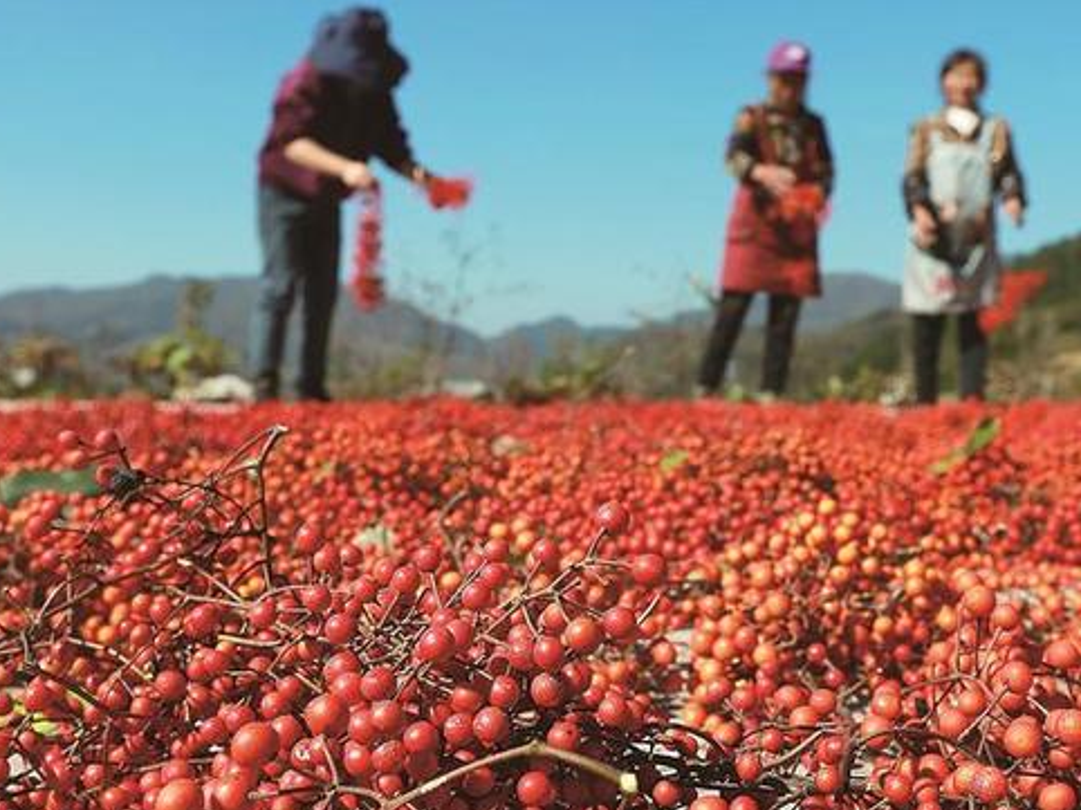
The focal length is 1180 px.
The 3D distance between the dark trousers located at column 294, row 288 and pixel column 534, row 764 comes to 11.4 feet.
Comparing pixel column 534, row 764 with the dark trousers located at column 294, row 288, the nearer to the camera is pixel column 534, row 764.
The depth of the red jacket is 14.9 feet.
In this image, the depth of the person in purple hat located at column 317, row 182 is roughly 14.4 feet.
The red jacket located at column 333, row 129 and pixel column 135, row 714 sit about 11.5 feet from each other.
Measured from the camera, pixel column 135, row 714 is 5.1 feet away.
